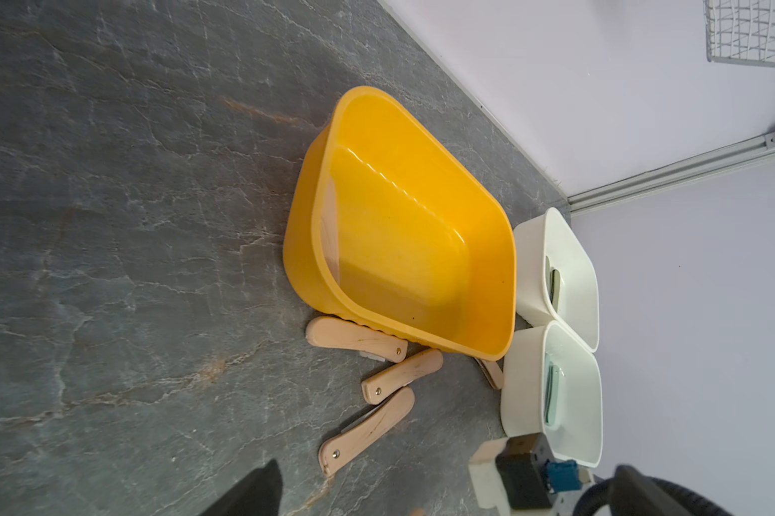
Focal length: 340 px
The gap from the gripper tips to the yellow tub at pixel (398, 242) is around 0.267 m.
